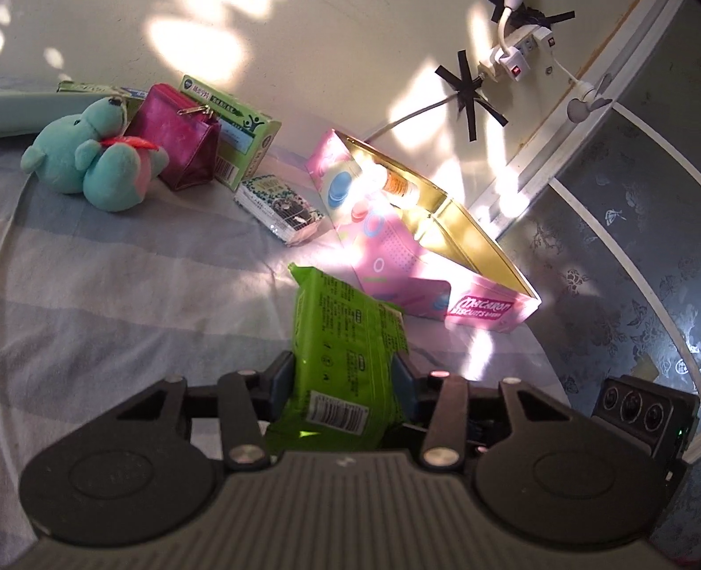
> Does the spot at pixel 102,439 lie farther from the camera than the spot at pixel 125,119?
no
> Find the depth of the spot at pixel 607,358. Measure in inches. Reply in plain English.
As far as I can tell, the spot at pixel 607,358 is 20.7in from the camera.
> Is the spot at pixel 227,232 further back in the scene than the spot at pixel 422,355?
no
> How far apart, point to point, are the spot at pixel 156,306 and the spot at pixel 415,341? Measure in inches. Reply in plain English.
The spot at pixel 415,341 lies at a distance from the spot at pixel 156,306 of about 8.9in.
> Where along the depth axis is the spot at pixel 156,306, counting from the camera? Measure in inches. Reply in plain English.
The range from the camera to the spot at pixel 156,306 is 6.8in.
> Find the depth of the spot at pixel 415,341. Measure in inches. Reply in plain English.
Looking through the camera, the spot at pixel 415,341 is about 12.1in away.
